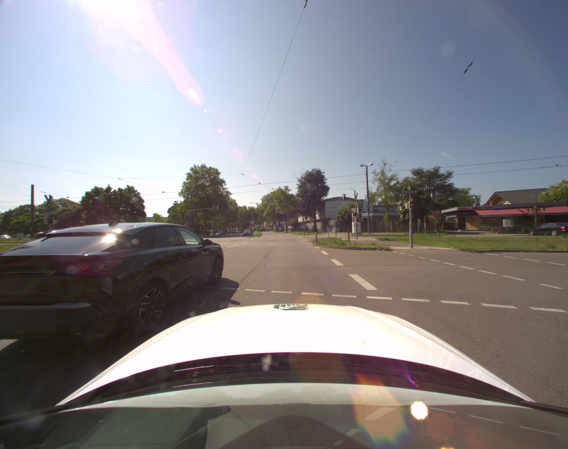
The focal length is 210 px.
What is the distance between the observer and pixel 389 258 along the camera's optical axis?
30.9 feet

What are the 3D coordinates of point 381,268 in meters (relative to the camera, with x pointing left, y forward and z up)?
(-3.28, 7.43, -1.55)

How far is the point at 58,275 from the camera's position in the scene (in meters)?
2.13

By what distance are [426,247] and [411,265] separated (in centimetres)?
653

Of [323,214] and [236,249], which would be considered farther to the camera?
[323,214]

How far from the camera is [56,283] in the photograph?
213 cm

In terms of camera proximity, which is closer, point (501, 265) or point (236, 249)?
point (501, 265)

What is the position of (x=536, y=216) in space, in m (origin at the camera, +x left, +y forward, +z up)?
(-38.95, 33.36, 1.04)

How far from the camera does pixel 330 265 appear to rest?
811cm

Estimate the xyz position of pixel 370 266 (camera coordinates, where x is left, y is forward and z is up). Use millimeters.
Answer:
(-3033, 7800, -1558)

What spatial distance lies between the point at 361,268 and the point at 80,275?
7.07m

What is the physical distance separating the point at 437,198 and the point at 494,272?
59.3 metres

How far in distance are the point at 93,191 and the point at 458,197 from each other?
87676mm

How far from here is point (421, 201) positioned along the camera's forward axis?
1407 inches

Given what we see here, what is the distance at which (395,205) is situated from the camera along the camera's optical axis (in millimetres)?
37674

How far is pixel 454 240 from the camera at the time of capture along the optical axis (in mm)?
18154

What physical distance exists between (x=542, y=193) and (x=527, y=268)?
4037 cm

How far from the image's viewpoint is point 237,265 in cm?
864

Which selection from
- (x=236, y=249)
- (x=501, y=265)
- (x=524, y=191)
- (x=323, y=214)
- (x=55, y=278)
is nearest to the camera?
(x=55, y=278)

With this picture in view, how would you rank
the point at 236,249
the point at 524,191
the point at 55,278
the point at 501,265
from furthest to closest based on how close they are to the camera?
the point at 524,191
the point at 236,249
the point at 501,265
the point at 55,278

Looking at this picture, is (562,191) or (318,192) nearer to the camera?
(562,191)

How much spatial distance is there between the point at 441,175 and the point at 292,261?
64.9 metres

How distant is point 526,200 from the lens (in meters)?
35.7
